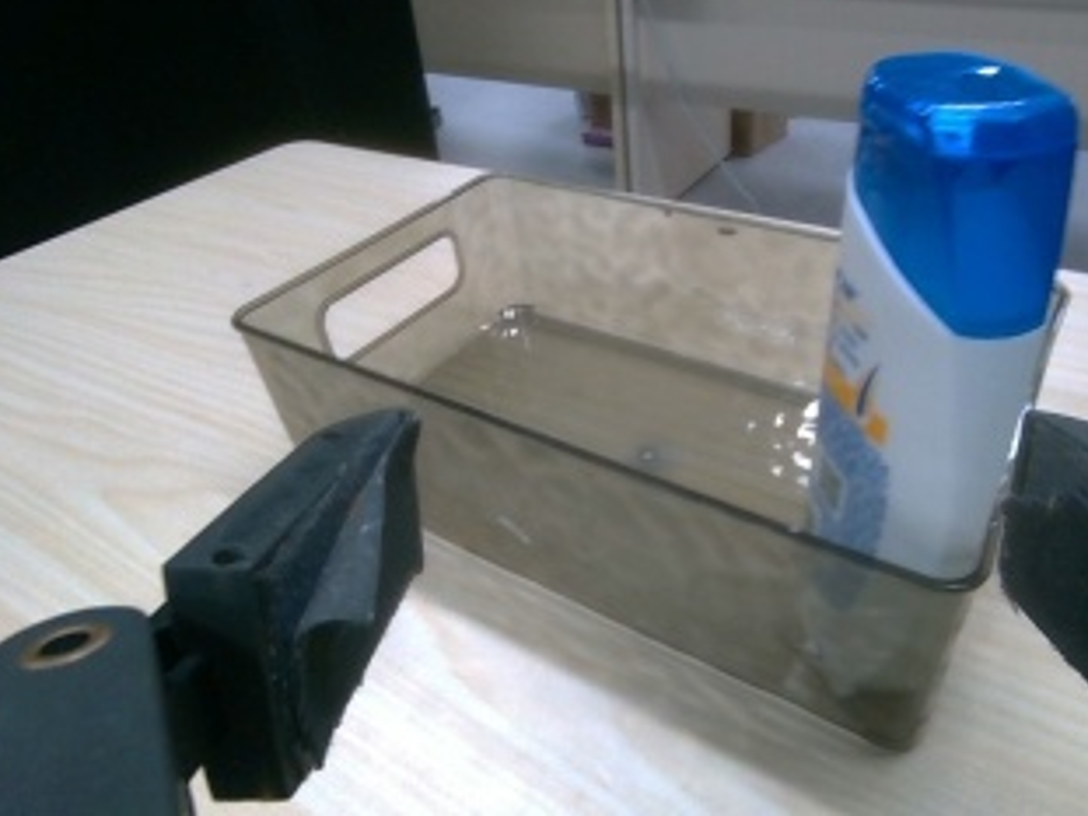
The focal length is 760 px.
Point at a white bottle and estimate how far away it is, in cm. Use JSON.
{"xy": [946, 351], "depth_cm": 14.3}
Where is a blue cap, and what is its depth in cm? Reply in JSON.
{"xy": [963, 183], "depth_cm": 13.1}
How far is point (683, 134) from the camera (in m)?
1.782
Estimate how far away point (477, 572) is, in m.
0.273
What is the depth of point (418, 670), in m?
0.243
